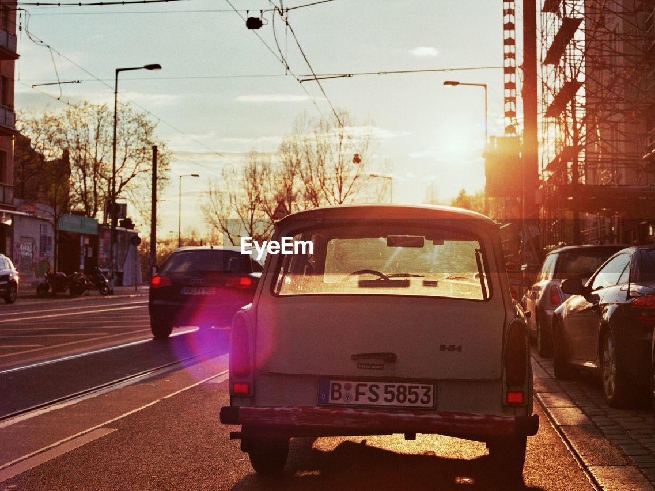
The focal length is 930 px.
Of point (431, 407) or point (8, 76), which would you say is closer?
point (431, 407)

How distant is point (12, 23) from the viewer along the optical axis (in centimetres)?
4739

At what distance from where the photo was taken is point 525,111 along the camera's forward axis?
2072 cm

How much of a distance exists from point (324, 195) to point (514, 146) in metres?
20.2

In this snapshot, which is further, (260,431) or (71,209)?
(71,209)

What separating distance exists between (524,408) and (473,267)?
84 centimetres

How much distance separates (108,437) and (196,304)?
28.3ft

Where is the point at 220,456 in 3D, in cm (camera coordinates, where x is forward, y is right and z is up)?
(609, -71, -139)

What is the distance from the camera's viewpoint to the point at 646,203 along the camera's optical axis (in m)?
29.3

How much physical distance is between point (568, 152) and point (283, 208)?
1076 centimetres

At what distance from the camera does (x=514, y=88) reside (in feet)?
256

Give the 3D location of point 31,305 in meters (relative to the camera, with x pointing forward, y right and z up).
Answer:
(30.19, -9.64, -1.97)

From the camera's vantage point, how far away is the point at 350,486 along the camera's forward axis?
5.23 meters

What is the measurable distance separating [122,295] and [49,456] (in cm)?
3904

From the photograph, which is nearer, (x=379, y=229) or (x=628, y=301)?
(x=379, y=229)

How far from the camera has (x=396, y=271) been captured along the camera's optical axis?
5.51m

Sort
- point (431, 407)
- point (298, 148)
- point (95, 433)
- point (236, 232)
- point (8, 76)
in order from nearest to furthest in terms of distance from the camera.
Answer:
point (431, 407) < point (95, 433) < point (8, 76) < point (298, 148) < point (236, 232)

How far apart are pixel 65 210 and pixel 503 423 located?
7328cm

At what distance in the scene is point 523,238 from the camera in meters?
23.0

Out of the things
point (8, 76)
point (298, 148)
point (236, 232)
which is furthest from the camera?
point (236, 232)

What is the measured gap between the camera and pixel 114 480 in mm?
5356

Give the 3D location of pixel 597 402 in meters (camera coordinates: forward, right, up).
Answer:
(8.40, 2.46, -1.43)

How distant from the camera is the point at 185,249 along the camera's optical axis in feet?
53.3
